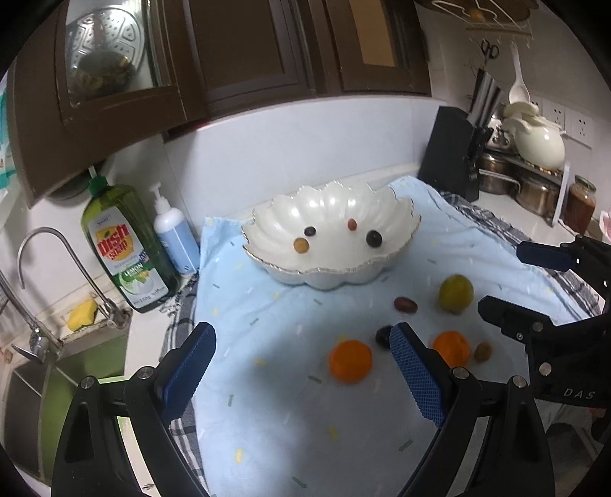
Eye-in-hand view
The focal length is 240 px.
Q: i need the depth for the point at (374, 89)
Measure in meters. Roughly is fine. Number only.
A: 0.48
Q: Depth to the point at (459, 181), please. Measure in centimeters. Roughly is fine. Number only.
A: 44
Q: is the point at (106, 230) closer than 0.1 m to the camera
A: no
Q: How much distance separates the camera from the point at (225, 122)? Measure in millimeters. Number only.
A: 359
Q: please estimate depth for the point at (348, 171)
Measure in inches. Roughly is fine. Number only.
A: 20
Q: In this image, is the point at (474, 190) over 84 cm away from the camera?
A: no
